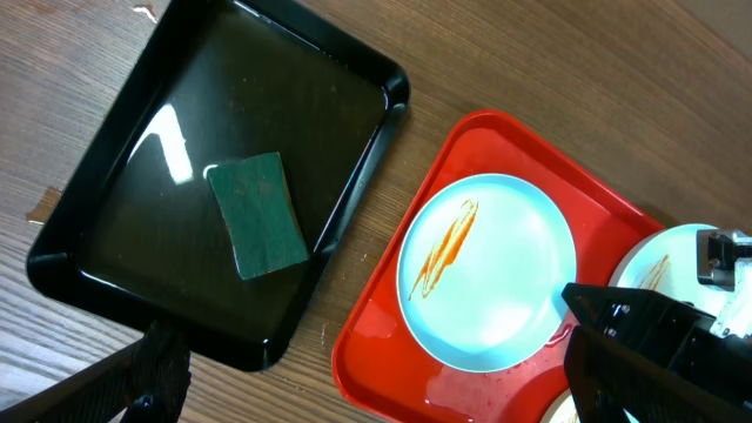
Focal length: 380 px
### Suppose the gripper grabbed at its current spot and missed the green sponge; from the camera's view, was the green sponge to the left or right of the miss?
left

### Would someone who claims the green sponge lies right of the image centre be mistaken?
yes

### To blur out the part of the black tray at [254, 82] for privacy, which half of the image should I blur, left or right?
left

